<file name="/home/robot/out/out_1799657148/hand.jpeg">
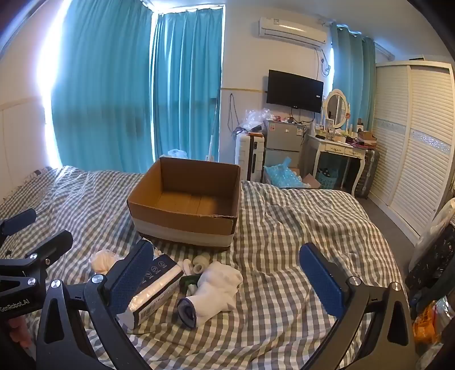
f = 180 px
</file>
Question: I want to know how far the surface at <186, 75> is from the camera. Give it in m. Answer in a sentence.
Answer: It's about 1.792 m away.

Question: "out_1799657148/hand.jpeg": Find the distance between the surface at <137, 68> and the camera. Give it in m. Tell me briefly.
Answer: Roughly 1.414 m from the viewpoint.

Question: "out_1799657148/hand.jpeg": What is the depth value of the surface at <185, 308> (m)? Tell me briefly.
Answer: Around 0.200 m.

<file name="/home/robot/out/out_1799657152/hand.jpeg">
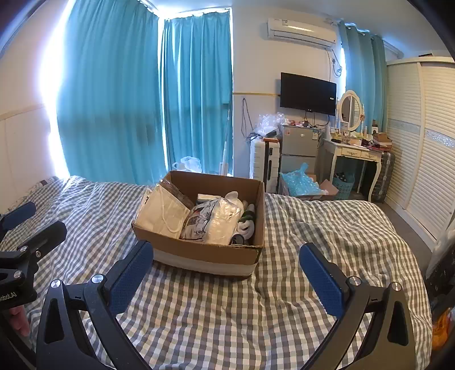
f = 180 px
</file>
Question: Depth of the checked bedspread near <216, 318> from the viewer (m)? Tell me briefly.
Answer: 0.229 m.

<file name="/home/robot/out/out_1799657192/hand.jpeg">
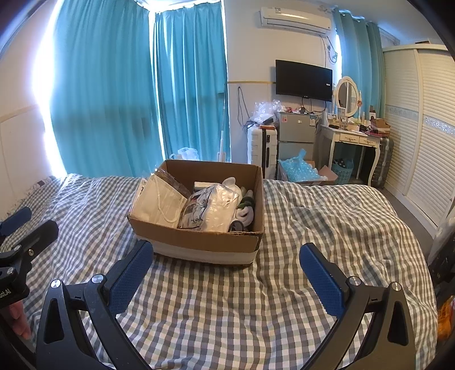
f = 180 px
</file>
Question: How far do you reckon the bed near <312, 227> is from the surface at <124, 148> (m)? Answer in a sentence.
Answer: I'd say 1.644 m.

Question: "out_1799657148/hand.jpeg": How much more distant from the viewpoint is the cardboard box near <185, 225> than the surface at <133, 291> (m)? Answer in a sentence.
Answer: The cardboard box near <185, 225> sits 0.236 m further back.

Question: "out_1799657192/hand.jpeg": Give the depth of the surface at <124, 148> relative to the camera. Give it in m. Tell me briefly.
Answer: Estimated at 1.415 m.

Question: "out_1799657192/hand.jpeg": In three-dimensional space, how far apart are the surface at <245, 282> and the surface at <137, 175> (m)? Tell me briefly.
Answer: Approximately 1.708 m.

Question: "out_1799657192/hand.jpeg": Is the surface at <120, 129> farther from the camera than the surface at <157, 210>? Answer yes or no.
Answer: Yes.

